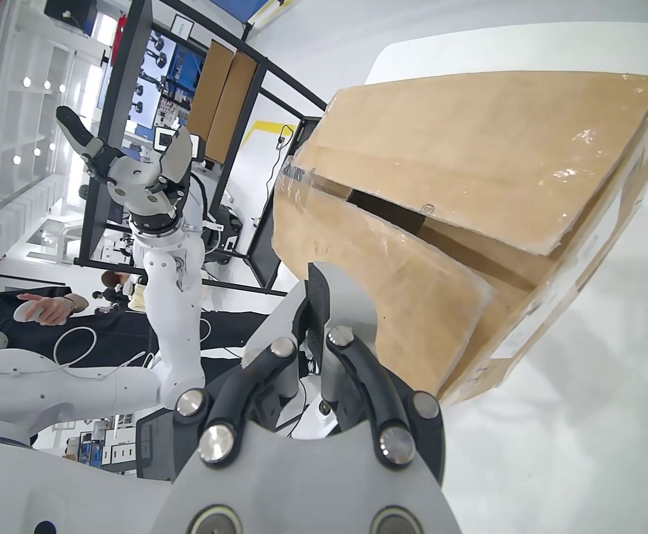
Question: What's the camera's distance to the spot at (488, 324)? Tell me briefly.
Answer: The camera sees the spot at (488, 324) at a depth of 15.7 cm.

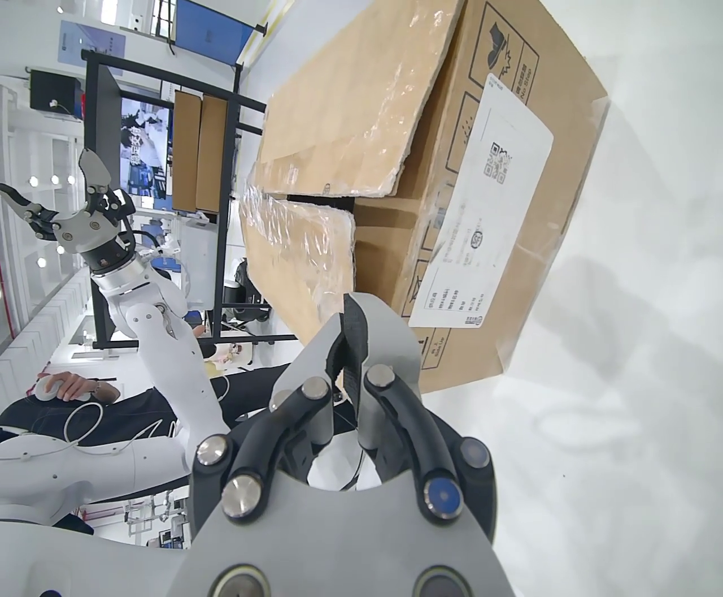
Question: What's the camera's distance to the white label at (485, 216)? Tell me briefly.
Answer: The camera sees the white label at (485, 216) at a depth of 16.1 cm.

